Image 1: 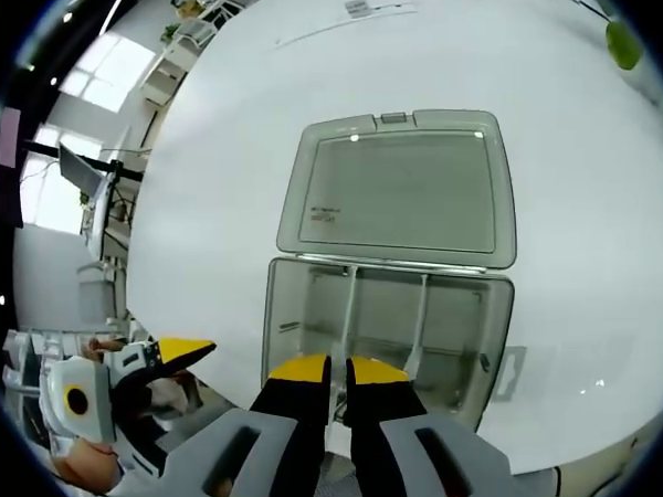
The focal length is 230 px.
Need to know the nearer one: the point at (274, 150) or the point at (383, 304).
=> point at (383, 304)
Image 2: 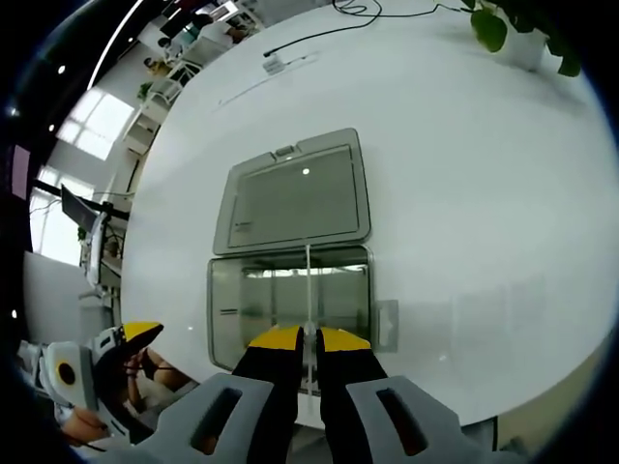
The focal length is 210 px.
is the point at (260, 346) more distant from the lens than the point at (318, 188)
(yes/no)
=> No
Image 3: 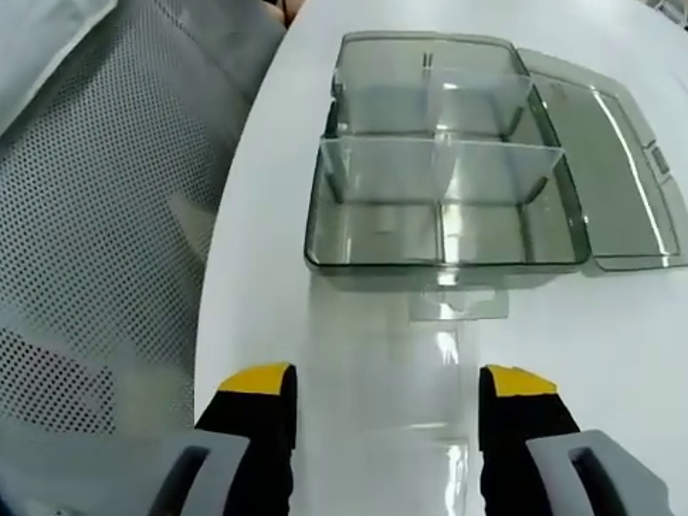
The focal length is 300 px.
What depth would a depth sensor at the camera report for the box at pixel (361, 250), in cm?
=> 15.8
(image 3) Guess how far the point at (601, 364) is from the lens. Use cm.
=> 11.4
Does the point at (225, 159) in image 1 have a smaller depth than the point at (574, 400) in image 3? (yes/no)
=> No
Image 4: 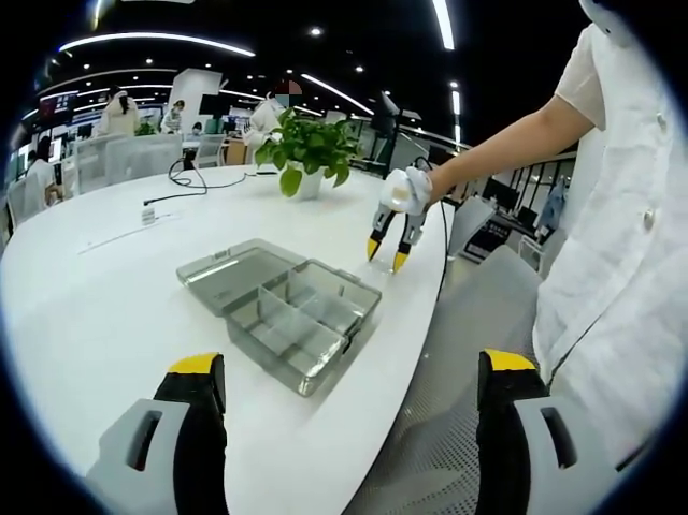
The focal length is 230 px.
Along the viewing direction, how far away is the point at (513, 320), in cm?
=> 20.2
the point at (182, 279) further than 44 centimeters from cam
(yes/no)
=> No
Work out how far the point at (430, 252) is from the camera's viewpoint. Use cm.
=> 60.9
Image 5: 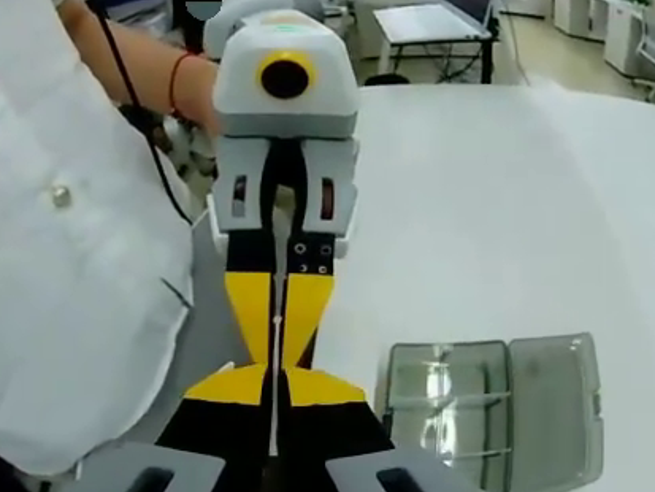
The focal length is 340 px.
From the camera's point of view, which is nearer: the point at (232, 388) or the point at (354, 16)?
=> point at (232, 388)
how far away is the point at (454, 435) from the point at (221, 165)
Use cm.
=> 31.3
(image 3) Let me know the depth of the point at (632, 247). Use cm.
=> 10.6
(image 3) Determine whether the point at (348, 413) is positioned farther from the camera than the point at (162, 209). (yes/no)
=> No
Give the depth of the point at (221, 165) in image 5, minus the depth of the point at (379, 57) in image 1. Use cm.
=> -3.7
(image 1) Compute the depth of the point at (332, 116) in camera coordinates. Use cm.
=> 22.2
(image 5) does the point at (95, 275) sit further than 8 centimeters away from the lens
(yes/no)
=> Yes
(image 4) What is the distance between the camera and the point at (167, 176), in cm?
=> 73.1
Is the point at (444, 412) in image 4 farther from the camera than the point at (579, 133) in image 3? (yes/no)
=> Yes
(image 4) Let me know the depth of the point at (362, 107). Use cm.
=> 468.4
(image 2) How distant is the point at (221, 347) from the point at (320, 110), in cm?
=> 32.2
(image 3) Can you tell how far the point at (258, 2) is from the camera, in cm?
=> 22.5
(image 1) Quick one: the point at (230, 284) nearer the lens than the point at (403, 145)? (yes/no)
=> No
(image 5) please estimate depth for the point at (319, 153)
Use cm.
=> 17.9
